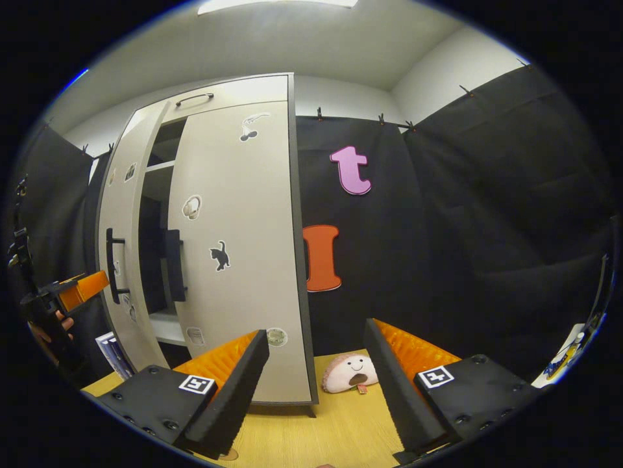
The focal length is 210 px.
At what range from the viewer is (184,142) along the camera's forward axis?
1.150ft

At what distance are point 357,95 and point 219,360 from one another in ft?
6.04

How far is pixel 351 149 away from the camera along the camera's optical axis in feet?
2.78

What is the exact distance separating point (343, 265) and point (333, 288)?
0.377 ft

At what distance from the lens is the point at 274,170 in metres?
0.36

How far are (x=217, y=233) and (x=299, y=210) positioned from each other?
0.510ft

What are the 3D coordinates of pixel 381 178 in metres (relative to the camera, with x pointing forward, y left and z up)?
(0.852, -0.309, 0.280)

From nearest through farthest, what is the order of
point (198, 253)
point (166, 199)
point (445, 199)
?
point (198, 253), point (166, 199), point (445, 199)

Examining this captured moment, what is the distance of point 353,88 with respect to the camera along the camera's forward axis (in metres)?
1.30

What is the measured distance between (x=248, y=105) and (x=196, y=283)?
44.3 centimetres

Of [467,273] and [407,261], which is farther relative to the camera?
[407,261]

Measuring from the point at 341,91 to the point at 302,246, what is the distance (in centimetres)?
158.4

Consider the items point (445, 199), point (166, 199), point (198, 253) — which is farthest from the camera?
point (445, 199)

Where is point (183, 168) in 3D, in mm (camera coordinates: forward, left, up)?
(346, 261, 155)

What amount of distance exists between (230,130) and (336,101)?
1239mm

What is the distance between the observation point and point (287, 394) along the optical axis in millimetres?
336

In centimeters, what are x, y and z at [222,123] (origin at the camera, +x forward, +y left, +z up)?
(36.2, 19.2, 27.6)

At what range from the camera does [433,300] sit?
0.79m

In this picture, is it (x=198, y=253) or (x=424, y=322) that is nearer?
(x=198, y=253)

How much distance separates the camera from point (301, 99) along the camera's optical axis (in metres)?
1.13

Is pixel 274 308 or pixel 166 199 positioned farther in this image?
pixel 166 199

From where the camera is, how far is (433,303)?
78.5 cm

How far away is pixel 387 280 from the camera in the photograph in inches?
32.48
